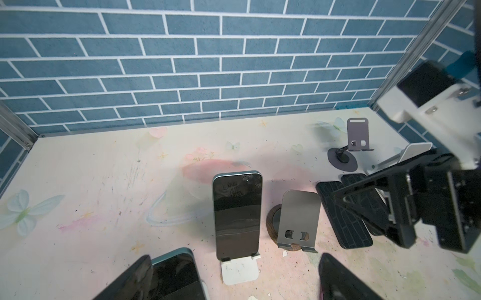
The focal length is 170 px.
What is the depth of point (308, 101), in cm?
60.8
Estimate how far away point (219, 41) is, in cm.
41.3
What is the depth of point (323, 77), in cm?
54.9
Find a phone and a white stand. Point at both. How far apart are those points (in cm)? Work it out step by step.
Phone: at (236, 188), depth ~ 23.1 cm
White stand: at (239, 269), depth ~ 30.0 cm
Gap across the image ~ 14.6 cm
Depth gap = 30.0 - 23.1 = 6.9 cm
Straight-line distance = sqrt(gap across the image**2 + depth gap**2) = sqrt(14.6**2 + 6.9**2) = 16.1 cm
